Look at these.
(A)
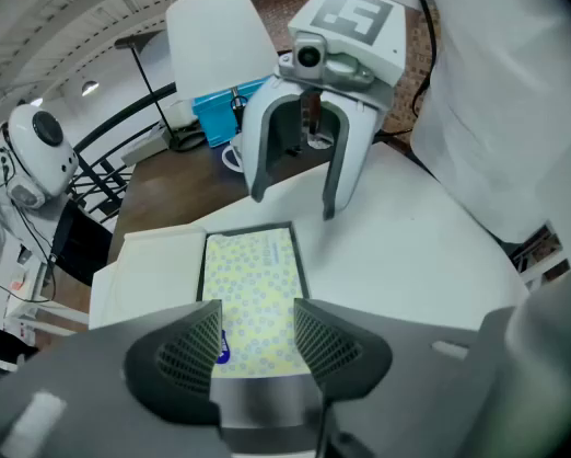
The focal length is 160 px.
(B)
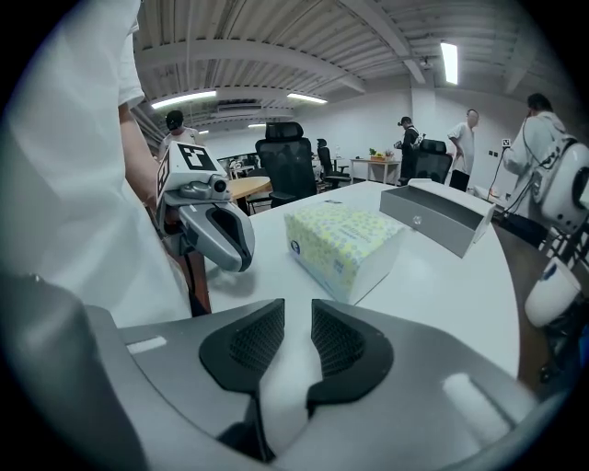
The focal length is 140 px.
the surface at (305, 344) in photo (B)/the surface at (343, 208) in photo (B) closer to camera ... surface at (305, 344) in photo (B)
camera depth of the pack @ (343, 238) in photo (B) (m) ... 0.124
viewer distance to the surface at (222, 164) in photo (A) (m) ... 0.406
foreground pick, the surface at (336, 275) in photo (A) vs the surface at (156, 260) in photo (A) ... surface at (156, 260) in photo (A)
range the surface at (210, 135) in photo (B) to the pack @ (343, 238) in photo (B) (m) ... 5.937
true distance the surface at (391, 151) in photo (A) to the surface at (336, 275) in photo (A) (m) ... 0.354
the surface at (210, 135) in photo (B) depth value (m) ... 3.856
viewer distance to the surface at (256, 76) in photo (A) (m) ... 0.207
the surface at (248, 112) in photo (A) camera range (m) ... 0.120
